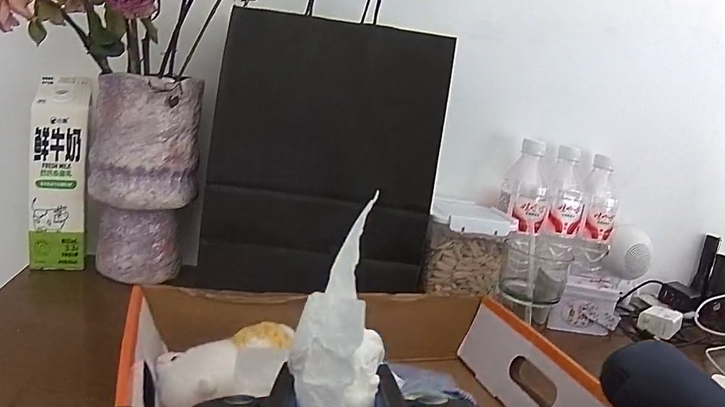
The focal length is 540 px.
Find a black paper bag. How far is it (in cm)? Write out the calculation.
Location: (327, 114)
Edge pixels: (211, 144), (434, 174)
Size in the image = √((434 - 211)² + (174 - 144)²) = 225 px
Physical size ≈ 25.0 cm
Depth = focal length · physical size / size in the image = 540 · 25.0 / 225 = 60.0 cm
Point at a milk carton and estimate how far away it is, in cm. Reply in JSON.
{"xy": [59, 120], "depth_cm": 55.6}
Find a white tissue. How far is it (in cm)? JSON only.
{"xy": [331, 390], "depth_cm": 11.7}
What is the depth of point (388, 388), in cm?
11.6
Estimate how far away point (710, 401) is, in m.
0.194
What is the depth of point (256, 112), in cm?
57.0
